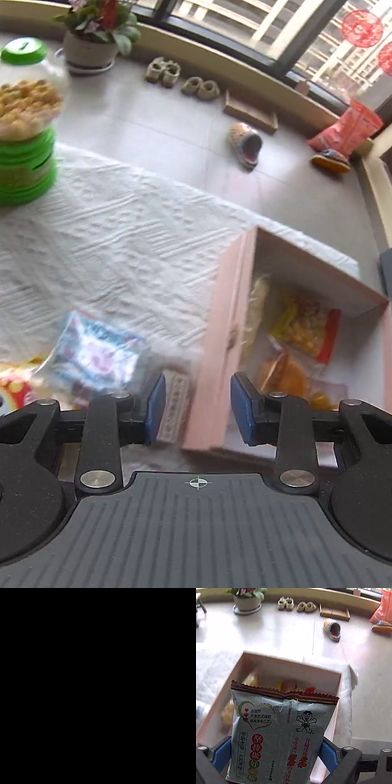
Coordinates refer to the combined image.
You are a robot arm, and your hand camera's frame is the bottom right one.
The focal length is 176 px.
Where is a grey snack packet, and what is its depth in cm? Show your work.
Position in the image: (281, 739)
Endpoints: (232, 732), (320, 745)
Size in the image = sqrt((320 - 232)**2 + (745 - 732)**2) = 89 px
Actual size ~ 5.8 cm
Depth = focal length * actual size / size in the image = 176 * 5.8 / 89 = 11.5 cm
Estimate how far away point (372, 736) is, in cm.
84.1
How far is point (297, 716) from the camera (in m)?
0.107
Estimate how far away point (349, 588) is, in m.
1.387
